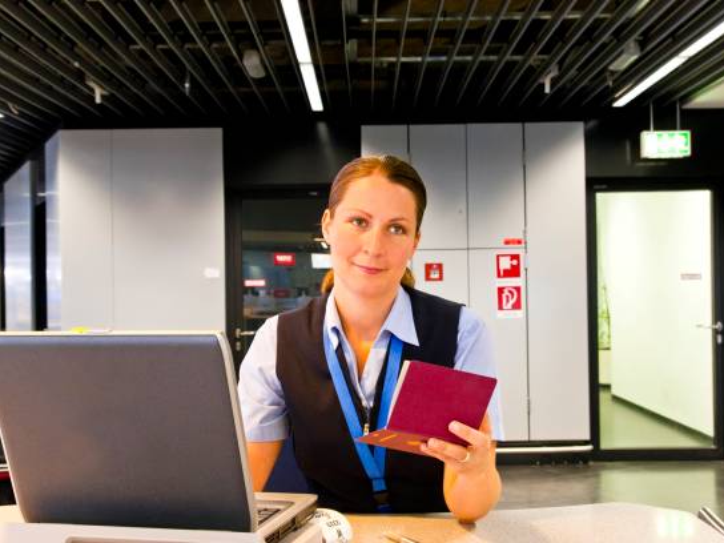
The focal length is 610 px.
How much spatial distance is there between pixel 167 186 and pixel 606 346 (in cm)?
479

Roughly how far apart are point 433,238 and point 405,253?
14.8 feet

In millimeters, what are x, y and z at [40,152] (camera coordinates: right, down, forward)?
(-3797, -1407, 7266)

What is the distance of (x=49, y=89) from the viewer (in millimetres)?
5395

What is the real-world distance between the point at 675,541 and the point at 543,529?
0.82 ft

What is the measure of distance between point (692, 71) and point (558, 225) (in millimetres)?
1703

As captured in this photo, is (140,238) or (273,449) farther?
(140,238)

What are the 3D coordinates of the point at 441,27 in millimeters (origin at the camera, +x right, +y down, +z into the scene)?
(597, -1840, 4633)

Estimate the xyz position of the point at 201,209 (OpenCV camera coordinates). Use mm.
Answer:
(-1574, -607, 6035)

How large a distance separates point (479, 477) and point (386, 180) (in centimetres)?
72

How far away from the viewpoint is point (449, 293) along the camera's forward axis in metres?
5.97

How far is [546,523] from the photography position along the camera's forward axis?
1.33 meters

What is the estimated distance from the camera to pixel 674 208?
20.1ft

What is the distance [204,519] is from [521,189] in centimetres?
552

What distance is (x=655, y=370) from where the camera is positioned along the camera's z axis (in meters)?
6.43

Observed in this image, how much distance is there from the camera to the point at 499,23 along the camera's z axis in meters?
4.38

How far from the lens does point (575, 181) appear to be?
5.94 metres

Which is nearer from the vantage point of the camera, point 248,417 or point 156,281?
point 248,417

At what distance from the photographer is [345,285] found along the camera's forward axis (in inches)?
61.7

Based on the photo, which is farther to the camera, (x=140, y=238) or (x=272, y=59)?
(x=140, y=238)

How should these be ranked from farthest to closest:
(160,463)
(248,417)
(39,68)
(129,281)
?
(129,281)
(39,68)
(248,417)
(160,463)

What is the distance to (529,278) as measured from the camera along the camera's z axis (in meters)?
5.93

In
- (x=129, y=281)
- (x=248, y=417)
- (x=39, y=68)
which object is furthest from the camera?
(x=129, y=281)
